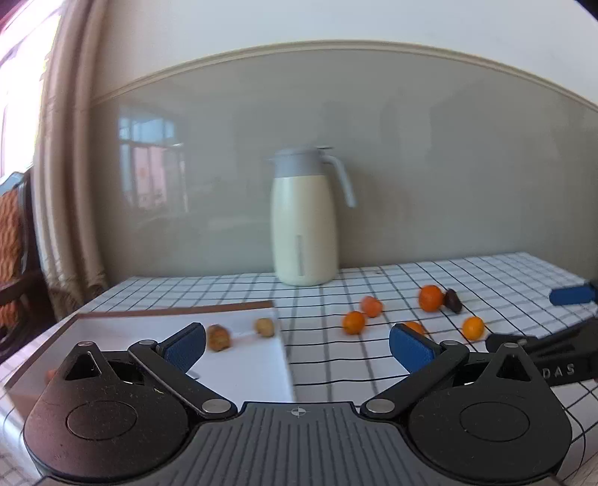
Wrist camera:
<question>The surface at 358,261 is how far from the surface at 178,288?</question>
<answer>Estimated: 43.7 cm.</answer>
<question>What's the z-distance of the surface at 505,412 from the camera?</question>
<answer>Maybe 4.8 cm.</answer>
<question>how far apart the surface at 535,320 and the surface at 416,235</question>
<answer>About 38.4 cm apart.</answer>
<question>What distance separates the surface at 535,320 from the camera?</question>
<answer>I'd say 31.9 cm.</answer>
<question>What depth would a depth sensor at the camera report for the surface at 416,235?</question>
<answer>65.9 cm or so.</answer>
